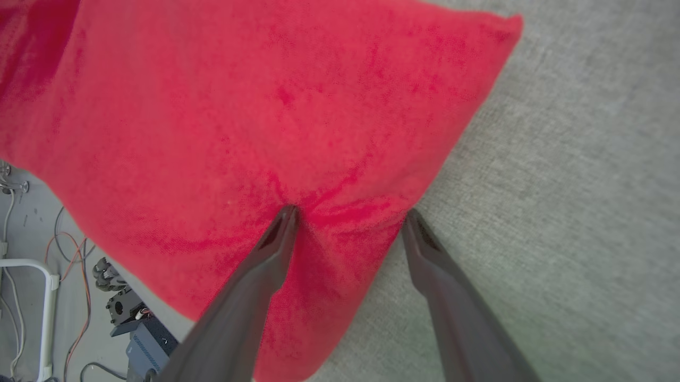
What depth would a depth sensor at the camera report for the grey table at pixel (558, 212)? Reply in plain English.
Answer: Seen from the camera, the grey table at pixel (558, 212) lies at a depth of 80 millimeters.
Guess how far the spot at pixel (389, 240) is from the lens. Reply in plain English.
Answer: The distance between the lens and the spot at pixel (389, 240) is 102 millimeters.
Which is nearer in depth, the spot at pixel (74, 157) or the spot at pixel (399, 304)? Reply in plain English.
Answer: Between the spot at pixel (399, 304) and the spot at pixel (74, 157), the nearer to the camera turns out to be the spot at pixel (399, 304).
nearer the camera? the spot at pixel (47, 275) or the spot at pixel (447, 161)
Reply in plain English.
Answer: Between the spot at pixel (447, 161) and the spot at pixel (47, 275), the nearer to the camera turns out to be the spot at pixel (447, 161).
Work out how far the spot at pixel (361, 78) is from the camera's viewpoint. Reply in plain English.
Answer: The spot at pixel (361, 78) appears at a camera distance of 99 millimeters.
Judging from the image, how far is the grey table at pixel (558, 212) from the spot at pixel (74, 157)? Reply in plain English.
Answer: The 3D distance between the grey table at pixel (558, 212) and the spot at pixel (74, 157) comes to 270 millimeters.
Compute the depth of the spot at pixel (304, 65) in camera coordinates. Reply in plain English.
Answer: As far as I can tell, the spot at pixel (304, 65) is 108 millimeters from the camera.
